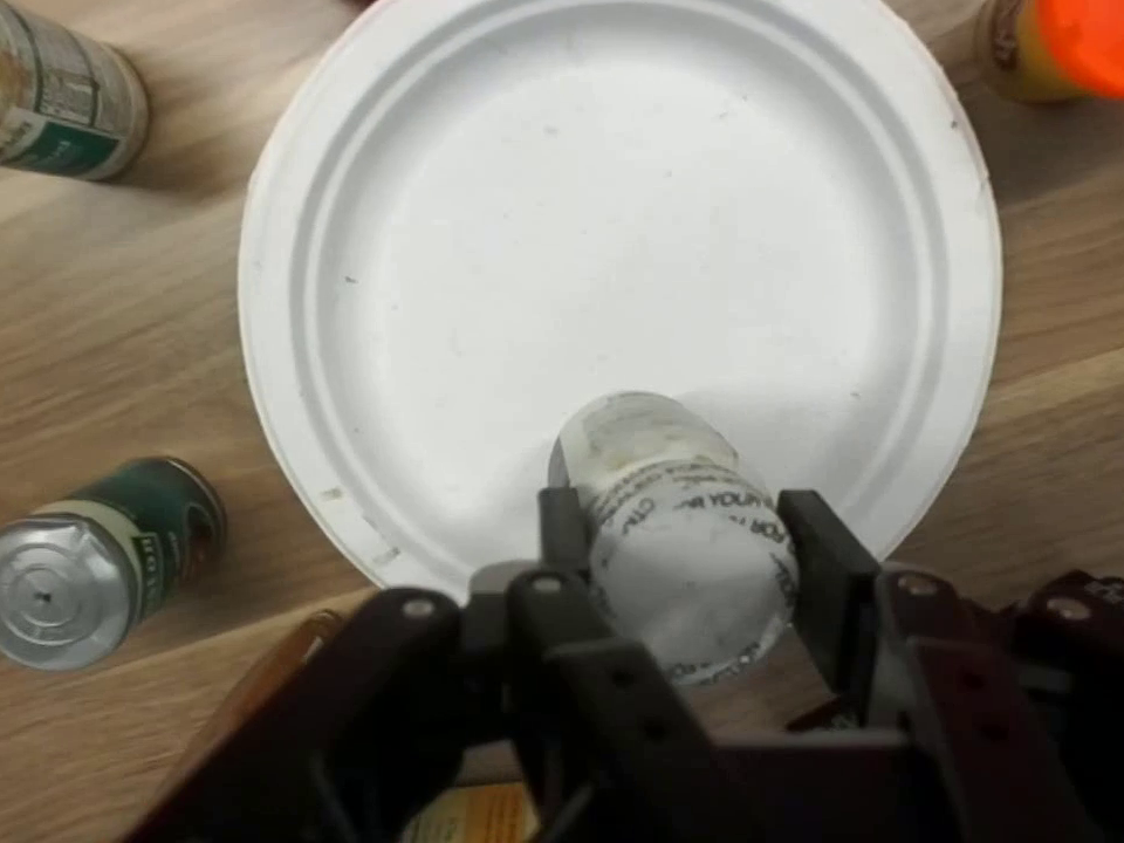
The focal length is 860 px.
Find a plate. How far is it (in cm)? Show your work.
Pixel: (597, 197)
Edge pixels: (240, 299), (999, 299)
Size in the image = 999 - 240 = 759 px
Real size ≈ 21.9 cm
Distance from the camera = focal length × real size / size in the image = 860 × 21.9 / 759 = 24.8 cm
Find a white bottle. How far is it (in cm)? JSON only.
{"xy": [691, 548], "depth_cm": 15.1}
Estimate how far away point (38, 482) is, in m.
0.292
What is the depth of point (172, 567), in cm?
25.5
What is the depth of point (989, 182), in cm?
25.2
